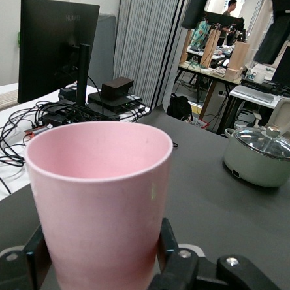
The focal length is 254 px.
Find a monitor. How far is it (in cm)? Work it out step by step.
Location: (56, 51)
Edge pixels: (56, 90), (60, 2)
Size in the image = sqrt((60 - 56)**2 + (90 - 2)**2) = 88 px
True size ~ 30.7 cm
Distance from the camera = focal length * true size / size in the image = 254 * 30.7 / 88 = 88.6 cm
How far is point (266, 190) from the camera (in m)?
0.90
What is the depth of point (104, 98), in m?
1.27
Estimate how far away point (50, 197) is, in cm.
9.7
